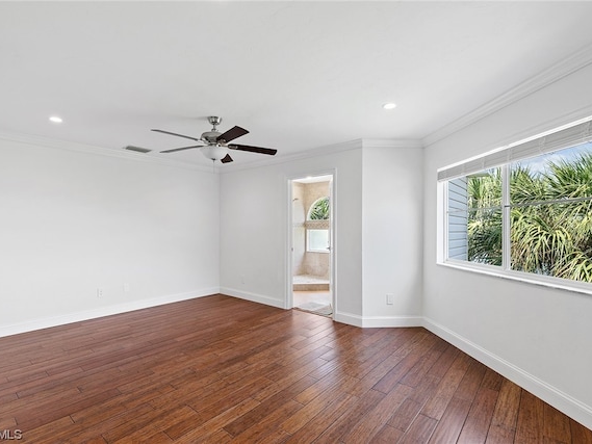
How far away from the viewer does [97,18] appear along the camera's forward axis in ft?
5.34

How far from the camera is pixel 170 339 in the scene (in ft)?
11.7

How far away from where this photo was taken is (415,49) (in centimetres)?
200

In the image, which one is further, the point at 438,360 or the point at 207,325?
the point at 207,325

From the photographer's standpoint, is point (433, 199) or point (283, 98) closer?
point (283, 98)

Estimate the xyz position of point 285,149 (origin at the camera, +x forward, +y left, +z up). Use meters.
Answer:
(4.52, 0.17, 1.12)

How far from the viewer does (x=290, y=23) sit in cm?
171

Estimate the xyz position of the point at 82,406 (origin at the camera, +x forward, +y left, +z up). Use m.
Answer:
(2.22, 1.65, -1.42)

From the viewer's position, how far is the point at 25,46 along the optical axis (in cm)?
187

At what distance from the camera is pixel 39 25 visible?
1679 millimetres

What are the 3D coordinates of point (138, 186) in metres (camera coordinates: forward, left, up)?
(4.86, 2.64, 0.59)

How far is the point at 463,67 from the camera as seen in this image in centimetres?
223

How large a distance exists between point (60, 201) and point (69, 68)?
2.62 m

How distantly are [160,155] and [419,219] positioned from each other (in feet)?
13.9

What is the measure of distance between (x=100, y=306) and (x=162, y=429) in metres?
3.21

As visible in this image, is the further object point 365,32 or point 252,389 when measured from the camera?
point 252,389

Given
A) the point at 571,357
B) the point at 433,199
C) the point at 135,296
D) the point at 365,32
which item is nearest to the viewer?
the point at 365,32

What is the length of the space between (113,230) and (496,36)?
16.7ft

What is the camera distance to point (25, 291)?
12.2ft

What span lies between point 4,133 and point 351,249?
15.3ft

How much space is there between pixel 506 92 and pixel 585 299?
175cm

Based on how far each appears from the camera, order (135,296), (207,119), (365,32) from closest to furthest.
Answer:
1. (365,32)
2. (207,119)
3. (135,296)

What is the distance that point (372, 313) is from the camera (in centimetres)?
405
